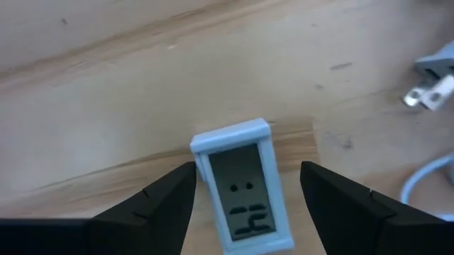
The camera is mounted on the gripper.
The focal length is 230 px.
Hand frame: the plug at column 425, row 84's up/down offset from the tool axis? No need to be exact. up by 4 cm
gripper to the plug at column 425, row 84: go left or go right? right
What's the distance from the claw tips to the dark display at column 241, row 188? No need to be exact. 1 cm
